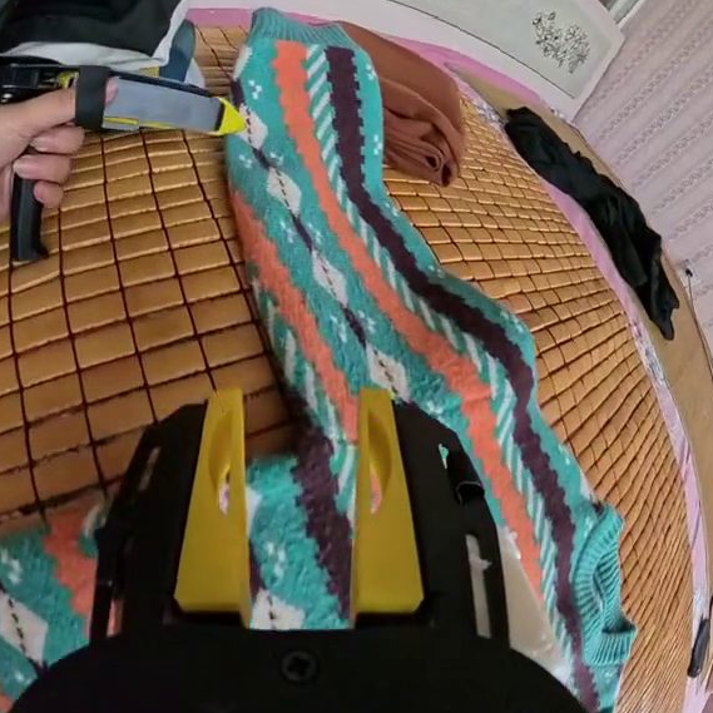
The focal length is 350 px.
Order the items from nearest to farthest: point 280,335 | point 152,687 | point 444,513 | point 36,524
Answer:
point 152,687
point 444,513
point 36,524
point 280,335

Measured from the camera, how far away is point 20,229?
0.559ft

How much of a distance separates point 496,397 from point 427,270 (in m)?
0.14

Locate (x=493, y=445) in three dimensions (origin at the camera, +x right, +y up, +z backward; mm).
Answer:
(119, -73, -286)

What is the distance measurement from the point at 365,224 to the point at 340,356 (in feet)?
0.49

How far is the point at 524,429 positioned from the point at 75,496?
36.1 cm

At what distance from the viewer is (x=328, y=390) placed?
0.805 feet

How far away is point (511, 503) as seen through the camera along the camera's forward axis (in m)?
0.28

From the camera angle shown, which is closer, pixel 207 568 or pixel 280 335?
pixel 207 568

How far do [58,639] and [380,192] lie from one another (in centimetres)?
45.9

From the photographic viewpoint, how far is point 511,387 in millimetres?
293

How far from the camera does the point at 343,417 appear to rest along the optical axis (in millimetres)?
238

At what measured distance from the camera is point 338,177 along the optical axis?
1.117 ft

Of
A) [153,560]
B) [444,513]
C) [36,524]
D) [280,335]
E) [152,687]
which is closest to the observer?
[152,687]

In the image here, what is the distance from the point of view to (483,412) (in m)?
0.28

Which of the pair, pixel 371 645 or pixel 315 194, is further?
pixel 315 194

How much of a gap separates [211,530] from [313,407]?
17.0 cm

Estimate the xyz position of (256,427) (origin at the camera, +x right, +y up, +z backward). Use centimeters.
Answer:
(-6.6, -4.7, -22.3)

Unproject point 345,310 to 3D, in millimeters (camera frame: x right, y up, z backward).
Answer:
(-9, 38, -284)

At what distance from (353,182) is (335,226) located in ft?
0.22

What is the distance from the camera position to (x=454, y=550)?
0.07 metres

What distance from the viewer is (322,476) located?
0.21 metres

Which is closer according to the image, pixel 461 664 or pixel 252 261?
pixel 461 664
